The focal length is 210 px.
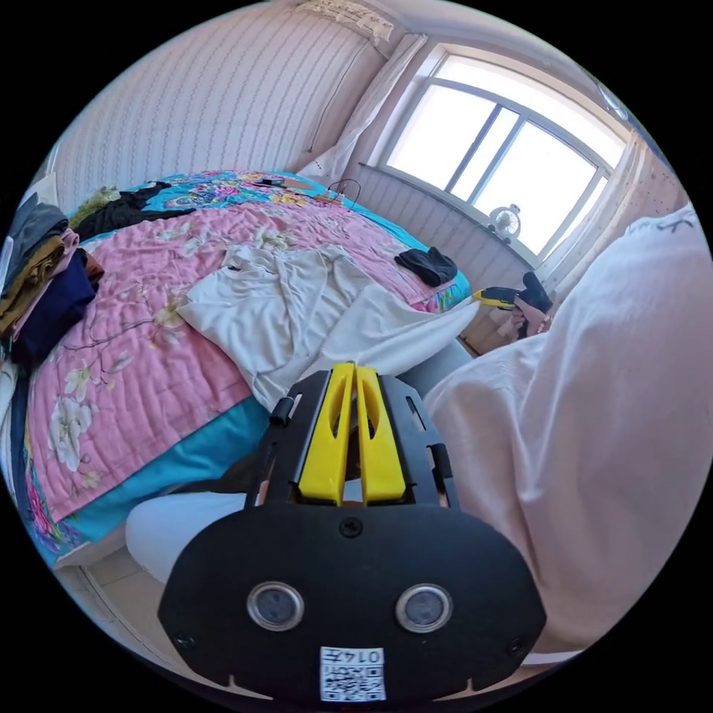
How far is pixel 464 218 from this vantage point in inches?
65.01

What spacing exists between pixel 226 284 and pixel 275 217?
60.3 centimetres

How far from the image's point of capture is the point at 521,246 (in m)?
1.491

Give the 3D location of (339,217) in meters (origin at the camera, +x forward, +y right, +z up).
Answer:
(1.149, -0.139, 0.928)

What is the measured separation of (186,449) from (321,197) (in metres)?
1.814

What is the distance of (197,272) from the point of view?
1.514 feet

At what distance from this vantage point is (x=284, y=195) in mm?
1159

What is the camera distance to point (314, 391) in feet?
0.315

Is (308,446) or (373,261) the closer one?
(308,446)

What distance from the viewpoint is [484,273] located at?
1757 millimetres

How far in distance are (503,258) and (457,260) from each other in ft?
1.550

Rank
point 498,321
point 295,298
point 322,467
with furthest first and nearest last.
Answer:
point 498,321, point 295,298, point 322,467

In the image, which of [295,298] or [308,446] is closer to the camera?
[308,446]

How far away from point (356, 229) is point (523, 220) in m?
1.747

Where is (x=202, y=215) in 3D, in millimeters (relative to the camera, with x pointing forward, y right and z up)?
(640, -718, 669)

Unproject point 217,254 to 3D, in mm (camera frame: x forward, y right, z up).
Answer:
(533, -463, 351)

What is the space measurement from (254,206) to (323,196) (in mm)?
731

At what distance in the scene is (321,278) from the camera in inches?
24.98

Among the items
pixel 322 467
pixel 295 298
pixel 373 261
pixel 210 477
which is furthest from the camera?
pixel 373 261

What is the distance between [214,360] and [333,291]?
15.61 inches

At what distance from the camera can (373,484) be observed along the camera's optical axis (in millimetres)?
62

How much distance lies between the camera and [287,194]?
1.195 meters

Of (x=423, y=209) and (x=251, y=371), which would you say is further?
(x=423, y=209)
